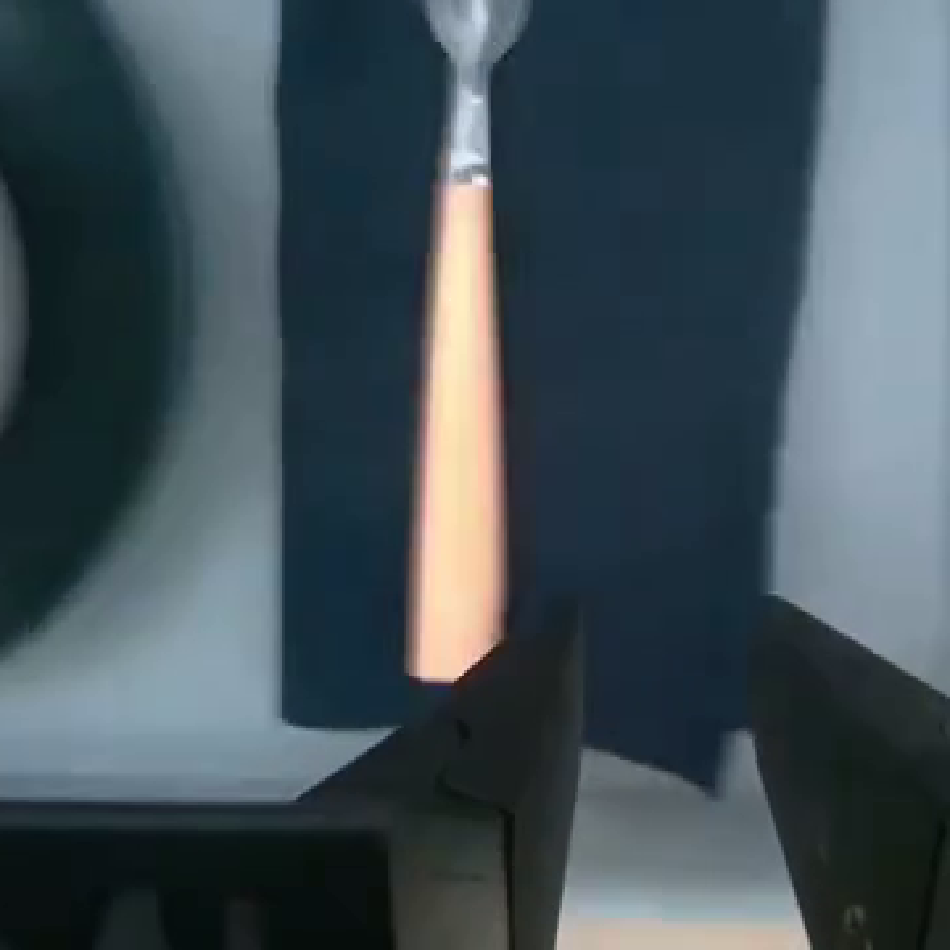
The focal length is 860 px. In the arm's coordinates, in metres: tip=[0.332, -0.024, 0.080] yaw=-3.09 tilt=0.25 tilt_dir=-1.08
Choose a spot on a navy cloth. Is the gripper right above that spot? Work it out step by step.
Navy cloth: at (632, 317)
Where the gripper would land: (671, 513)
Offset right in the picture ≈ -0.009 m
Offset up in the picture ≈ 0.044 m
Picture right, in the arm's axes = (cos(yaw), sin(yaw)) = (cos(-3.09), sin(-3.09)) = (-0.999, -0.052)
Picture up, in the arm's axes = (-sin(yaw), cos(yaw)) = (0.052, -0.999)
Move = offset right * picture right + offset up * picture up = -0.009 * (-0.999, -0.052) + 0.044 * (0.052, -0.999) = (0.011, -0.043) m
New position = tip + move = (0.332, -0.024) + (0.011, -0.043) = (0.343, -0.067) m
Distance to move = sqrt(0.011^2 + (-0.043)^2) = 0.044 m
Lined up (within 0.02 m)? 0.044 >= 0.02, so no
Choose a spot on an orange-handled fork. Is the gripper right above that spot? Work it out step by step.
Orange-handled fork: at (452, 397)
Where the gripper would land: (671, 513)
Offset right in the picture ≈ -0.049 m
Offset up in the picture ≈ 0.026 m
Picture right, in the arm's axes = (cos(yaw), sin(yaw)) = (cos(-3.09), sin(-3.09)) = (-0.999, -0.052)
Picture up, in the arm's axes = (-sin(yaw), cos(yaw)) = (0.052, -0.999)
Move = offset right * picture right + offset up * picture up = -0.049 * (-0.999, -0.052) + 0.026 * (0.052, -0.999) = (0.050, -0.023) m
New position = tip + move = (0.332, -0.024) + (0.050, -0.023) = (0.382, -0.047) m
Distance to move = sqrt(0.050^2 + (-0.023)^2) = 0.055 m
Lined up (within 0.02 m)? 0.055 >= 0.02, so no
